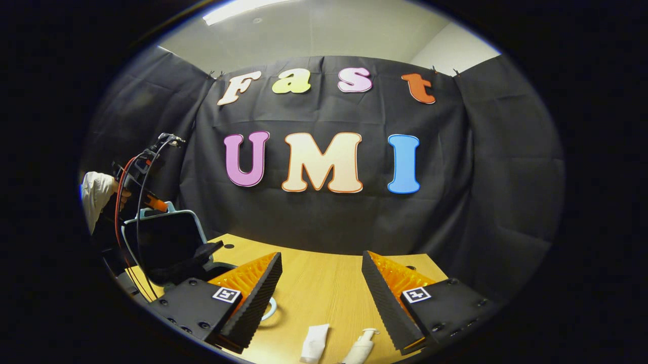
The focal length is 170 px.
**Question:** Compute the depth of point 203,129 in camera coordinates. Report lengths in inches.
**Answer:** 37.3in

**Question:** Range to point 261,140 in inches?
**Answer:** 33.9in

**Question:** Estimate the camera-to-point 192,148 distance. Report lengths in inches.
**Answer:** 37.6in

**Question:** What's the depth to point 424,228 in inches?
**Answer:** 29.1in

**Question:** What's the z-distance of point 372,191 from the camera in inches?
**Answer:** 31.3in

